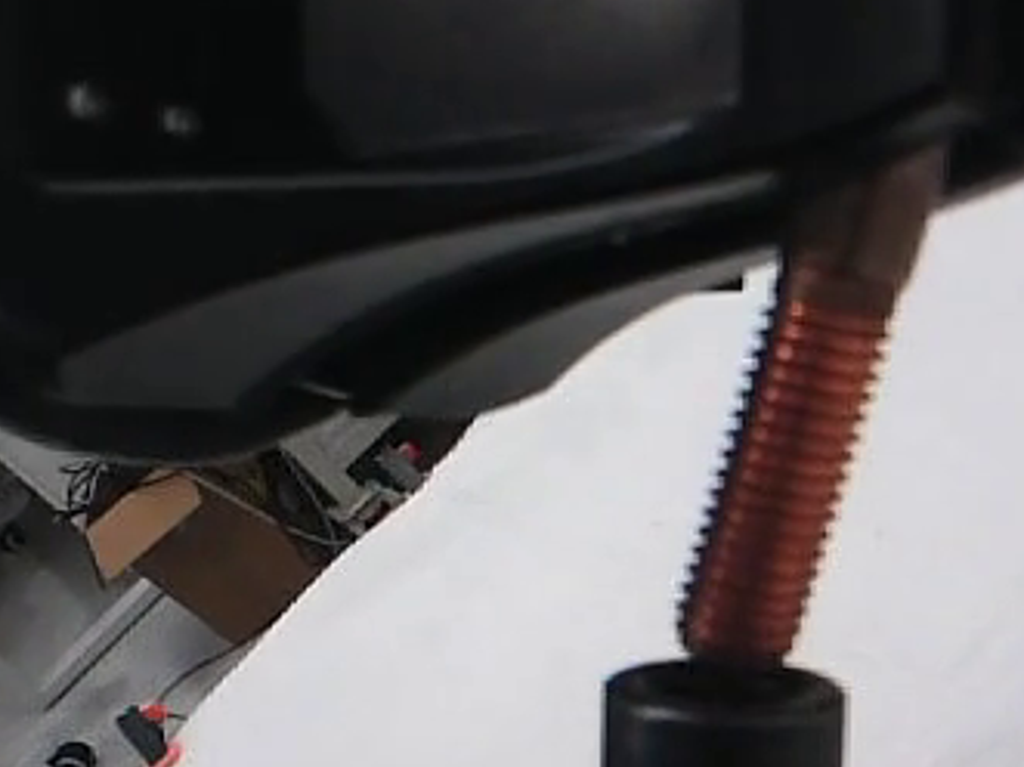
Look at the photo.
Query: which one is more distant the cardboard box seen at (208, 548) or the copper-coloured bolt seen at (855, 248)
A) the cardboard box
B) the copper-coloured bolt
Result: A)
